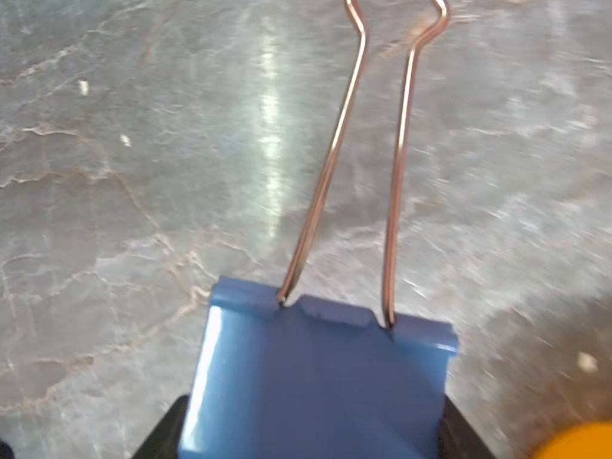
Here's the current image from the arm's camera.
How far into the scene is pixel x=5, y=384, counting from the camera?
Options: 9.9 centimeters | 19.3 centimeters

19.3 centimeters

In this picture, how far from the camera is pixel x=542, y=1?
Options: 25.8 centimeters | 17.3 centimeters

17.3 centimeters

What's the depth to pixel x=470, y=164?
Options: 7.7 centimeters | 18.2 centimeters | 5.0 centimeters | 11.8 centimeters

18.2 centimeters

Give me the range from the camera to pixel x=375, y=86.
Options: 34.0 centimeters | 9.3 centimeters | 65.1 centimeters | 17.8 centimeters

17.8 centimeters

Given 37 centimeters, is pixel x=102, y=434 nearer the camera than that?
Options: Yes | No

Yes

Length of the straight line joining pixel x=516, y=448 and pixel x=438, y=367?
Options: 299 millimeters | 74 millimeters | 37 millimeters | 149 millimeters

149 millimeters

